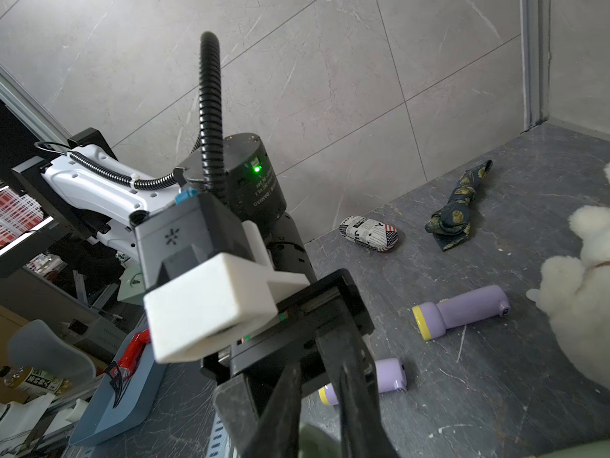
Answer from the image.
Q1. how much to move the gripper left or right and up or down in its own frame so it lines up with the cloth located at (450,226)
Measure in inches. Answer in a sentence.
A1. You'd move 9.1 inches to the right and 4.7 inches down.

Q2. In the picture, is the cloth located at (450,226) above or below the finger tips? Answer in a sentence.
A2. In the picture, the cloth located at (450,226) is above the finger tips.

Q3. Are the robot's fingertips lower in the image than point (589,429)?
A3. No.

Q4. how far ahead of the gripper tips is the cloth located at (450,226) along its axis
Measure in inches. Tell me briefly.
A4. Approx. 14.4 inches.

